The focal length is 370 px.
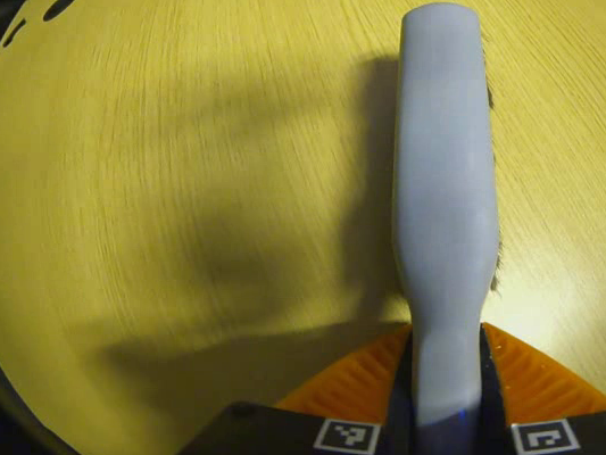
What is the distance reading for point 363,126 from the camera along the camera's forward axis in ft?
0.550

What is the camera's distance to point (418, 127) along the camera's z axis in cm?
11.4

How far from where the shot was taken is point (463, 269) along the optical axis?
4.06 inches

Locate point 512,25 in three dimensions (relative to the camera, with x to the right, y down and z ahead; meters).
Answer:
(0.118, -0.140, 0.161)

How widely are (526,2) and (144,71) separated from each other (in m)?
0.263

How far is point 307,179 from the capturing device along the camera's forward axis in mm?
170

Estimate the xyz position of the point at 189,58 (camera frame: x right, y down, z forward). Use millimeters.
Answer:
(-81, -110, 200)

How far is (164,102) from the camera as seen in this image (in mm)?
197

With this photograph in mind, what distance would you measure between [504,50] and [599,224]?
0.413 ft

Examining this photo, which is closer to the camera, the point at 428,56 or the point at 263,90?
the point at 428,56

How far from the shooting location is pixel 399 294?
0.152m

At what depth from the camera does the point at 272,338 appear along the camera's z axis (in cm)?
16.2

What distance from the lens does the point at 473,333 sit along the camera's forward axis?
100 millimetres

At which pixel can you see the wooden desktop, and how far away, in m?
[176,127], 0.191 m

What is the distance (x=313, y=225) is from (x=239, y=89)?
94 mm

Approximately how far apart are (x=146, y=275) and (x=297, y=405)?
12.3 cm

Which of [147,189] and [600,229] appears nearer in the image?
[600,229]
